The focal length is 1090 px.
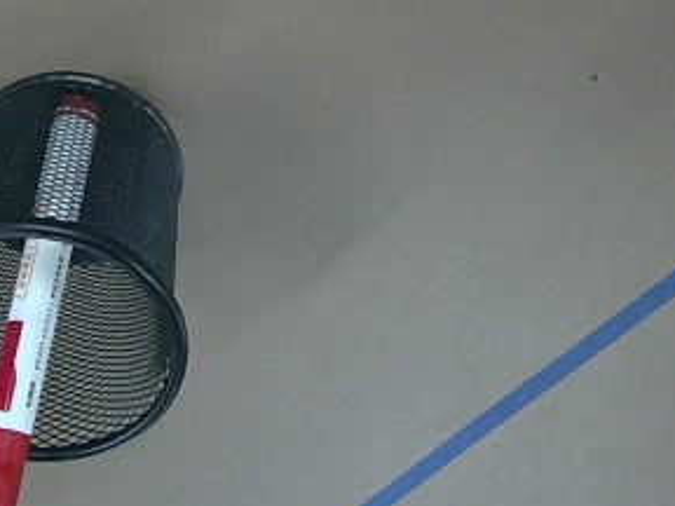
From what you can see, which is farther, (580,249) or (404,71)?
(580,249)

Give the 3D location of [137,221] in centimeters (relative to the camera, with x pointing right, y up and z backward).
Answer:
(-6.0, 0.9, -32.6)

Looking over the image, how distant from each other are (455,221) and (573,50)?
0.078 m

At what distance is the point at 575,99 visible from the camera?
0.397m

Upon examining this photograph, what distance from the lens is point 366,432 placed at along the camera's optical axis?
483 mm

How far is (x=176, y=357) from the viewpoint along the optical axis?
324mm

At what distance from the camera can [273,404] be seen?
18.51 inches

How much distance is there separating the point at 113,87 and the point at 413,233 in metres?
0.129

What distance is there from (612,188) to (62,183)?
8.23 inches

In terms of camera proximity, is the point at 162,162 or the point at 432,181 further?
the point at 432,181

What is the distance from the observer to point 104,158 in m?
0.338

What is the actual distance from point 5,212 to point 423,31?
0.518 ft

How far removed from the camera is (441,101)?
0.393 metres

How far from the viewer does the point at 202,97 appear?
0.383 meters

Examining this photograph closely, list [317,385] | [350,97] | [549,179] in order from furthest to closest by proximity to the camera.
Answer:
[317,385] > [549,179] > [350,97]

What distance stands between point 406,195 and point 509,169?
0.126 feet

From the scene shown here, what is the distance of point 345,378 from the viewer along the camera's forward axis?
0.465 m

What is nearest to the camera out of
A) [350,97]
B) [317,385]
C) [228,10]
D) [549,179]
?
[228,10]

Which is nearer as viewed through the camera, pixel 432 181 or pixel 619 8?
pixel 619 8

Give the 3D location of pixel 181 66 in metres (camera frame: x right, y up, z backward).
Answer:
(-0.054, 0.065, -0.375)

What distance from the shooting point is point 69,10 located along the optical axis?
0.358 metres

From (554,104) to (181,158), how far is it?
0.134 m

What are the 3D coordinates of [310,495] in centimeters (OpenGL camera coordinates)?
(-1.3, -10.7, -50.2)
